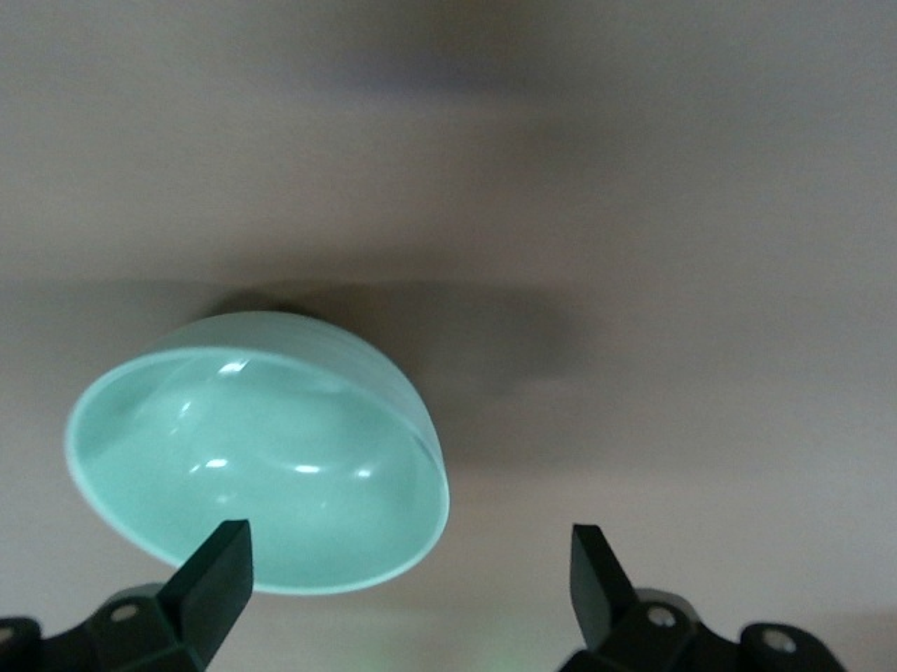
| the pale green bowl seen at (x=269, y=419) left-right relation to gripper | Left |
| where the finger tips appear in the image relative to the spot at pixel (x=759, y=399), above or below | Below |
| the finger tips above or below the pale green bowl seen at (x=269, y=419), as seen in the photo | Below |
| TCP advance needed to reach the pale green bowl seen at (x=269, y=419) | 3.0 in |
